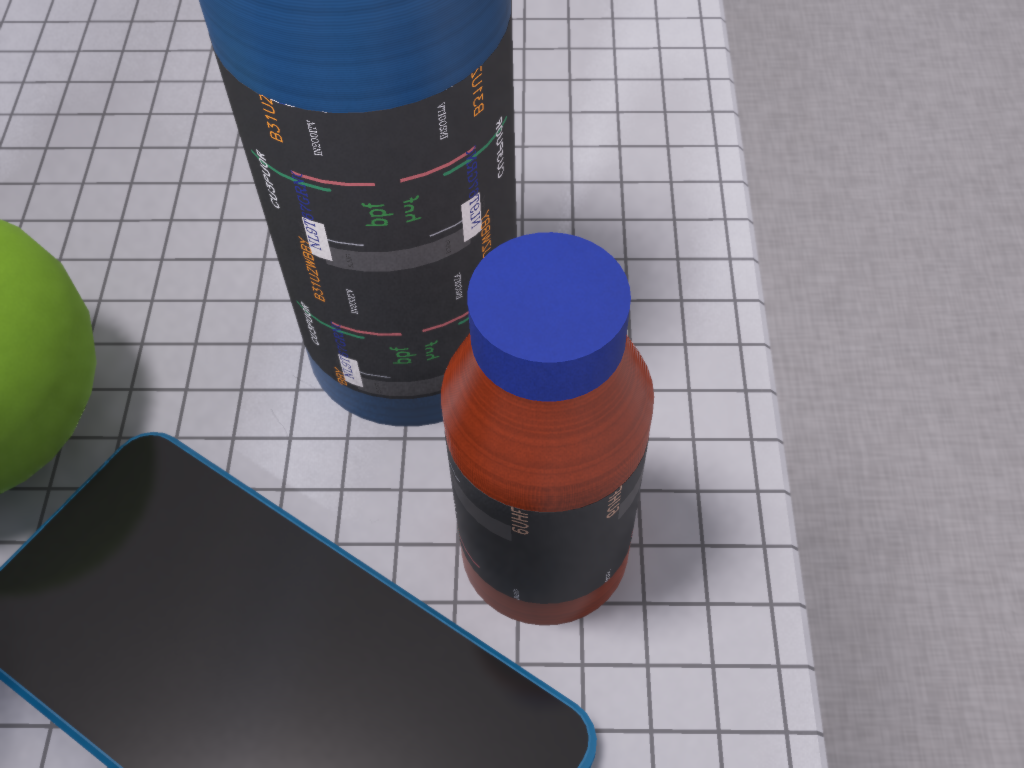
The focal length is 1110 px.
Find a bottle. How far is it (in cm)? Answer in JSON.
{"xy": [547, 428], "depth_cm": 21.1}
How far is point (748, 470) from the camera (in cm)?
30.6
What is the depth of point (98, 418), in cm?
31.9
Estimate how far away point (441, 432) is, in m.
0.315
